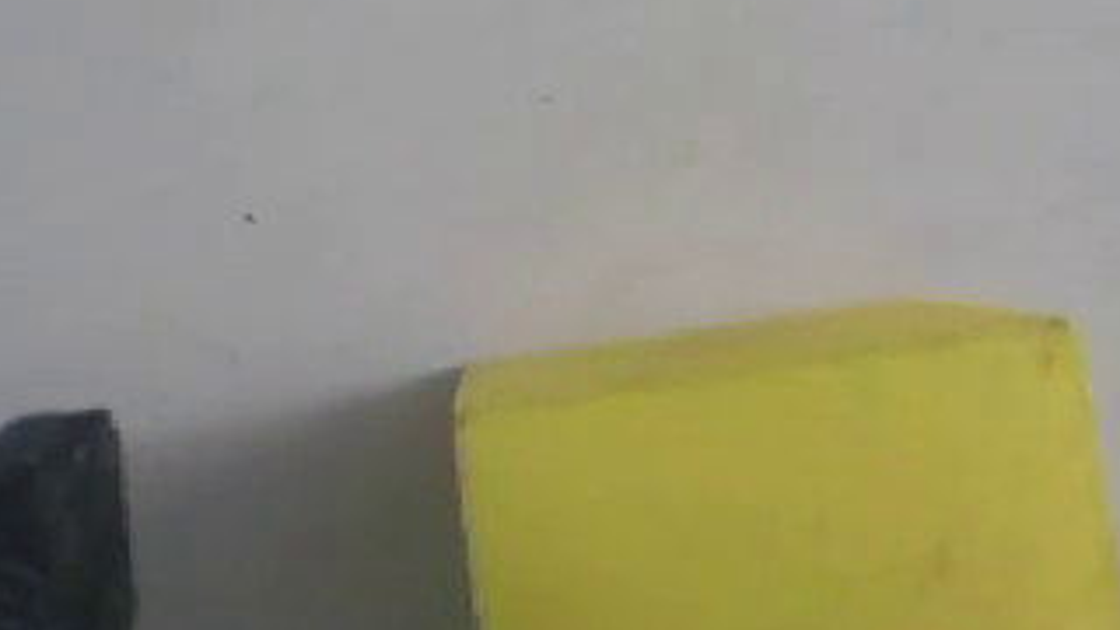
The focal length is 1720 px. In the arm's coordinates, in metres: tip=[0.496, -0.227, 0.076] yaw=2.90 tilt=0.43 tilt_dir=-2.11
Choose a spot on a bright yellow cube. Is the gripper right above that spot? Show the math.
Bright yellow cube: at (806, 607)
Where the gripper would land: (652, 454)
Error right in the image ≈ 0.015 m
Error up in the image ≈ -0.014 m
Image right, in the arm's axes = (cos(yaw), sin(yaw)) = (cos(2.90), sin(2.90)) = (-0.971, 0.239)
Image up, in the arm's axes = (-sin(yaw), cos(yaw)) = (-0.239, -0.971)
Move = error right × image right + error up × image up = 0.015 × (-0.971, 0.239) + (-0.014) × (-0.239, -0.971) = (-0.011, 0.017) m
Target = tip + move = (0.496, -0.227) + (-0.011, 0.017) = (0.485, -0.210) m
Distance to move = √((-0.011)² + 0.017²) = 0.02025 m
Lined up (within 0.02 m)? 0.02025 ≥ 0.02, so no
